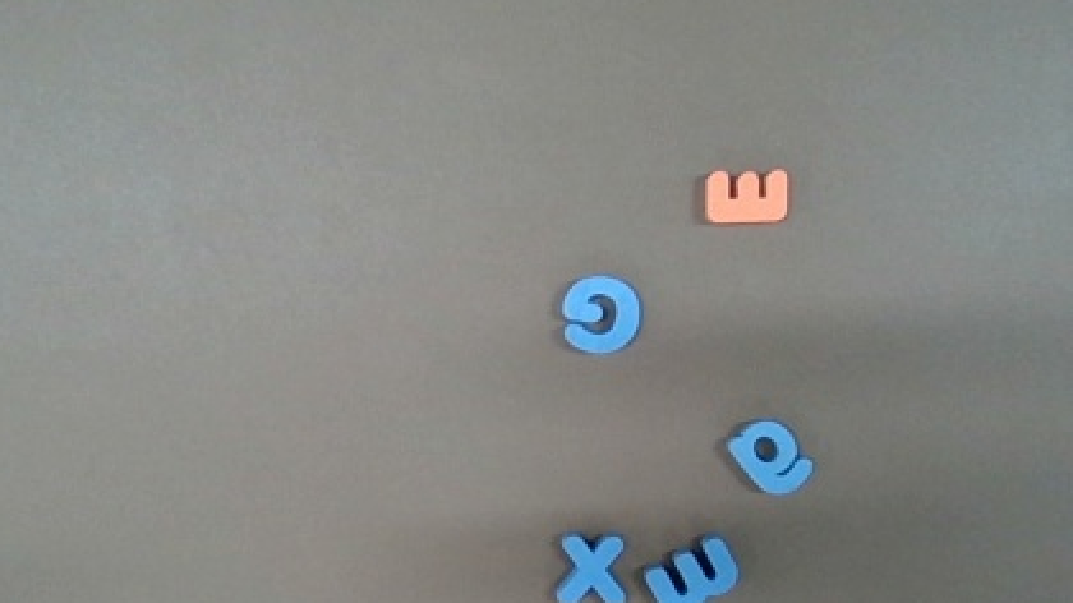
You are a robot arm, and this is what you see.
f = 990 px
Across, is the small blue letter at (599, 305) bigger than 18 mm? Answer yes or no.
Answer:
yes
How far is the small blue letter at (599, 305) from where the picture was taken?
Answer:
around 16.3 in
